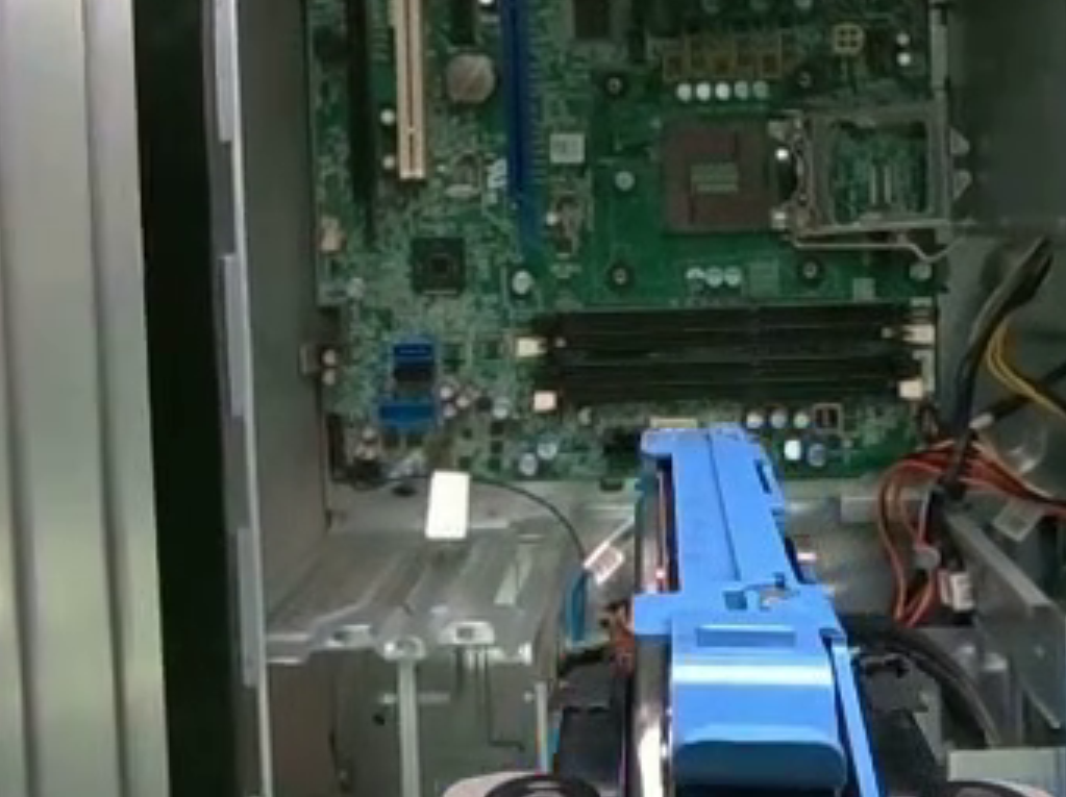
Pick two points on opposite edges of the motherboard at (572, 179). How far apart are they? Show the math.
True size ≈ 24.6 cm
Edges: (317, 179), (955, 179)
Size in pixels = 955 - 317 = 638 px
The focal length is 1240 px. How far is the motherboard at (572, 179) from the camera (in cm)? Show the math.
Distance from the camera = focal length × true size / size in pixels = 1240 × 24.6 / 638 = 47.8 cm
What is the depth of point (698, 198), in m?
0.486
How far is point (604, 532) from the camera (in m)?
0.495
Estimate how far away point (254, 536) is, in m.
0.342
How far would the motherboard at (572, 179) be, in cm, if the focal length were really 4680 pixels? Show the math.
Distance from the camera = focal length × true size / size in pixels = 4680 × 24.6 / 638 = 180.5 cm
